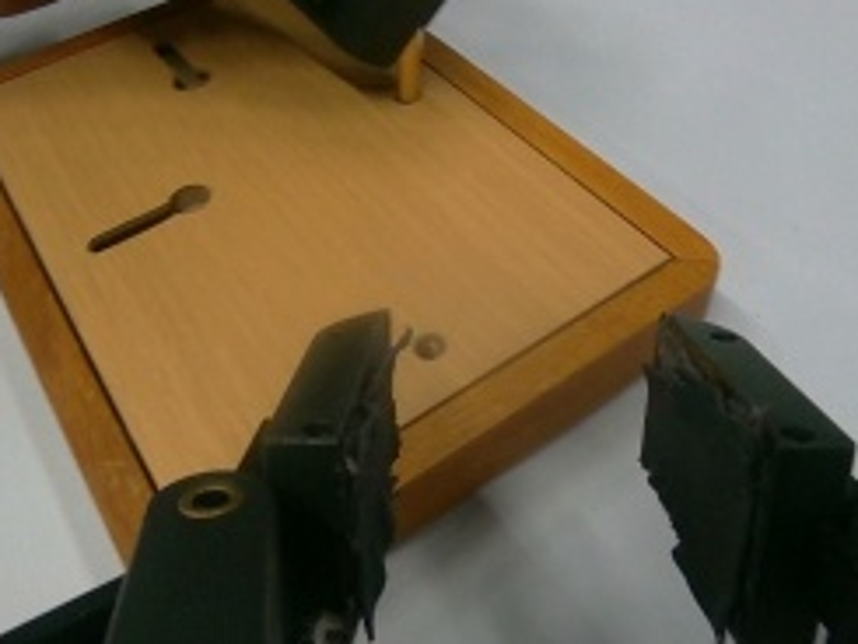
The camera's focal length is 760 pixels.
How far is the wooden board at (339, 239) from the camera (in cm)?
15.9
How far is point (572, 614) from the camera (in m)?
0.129
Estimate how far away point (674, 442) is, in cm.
8.9
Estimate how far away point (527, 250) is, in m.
0.155
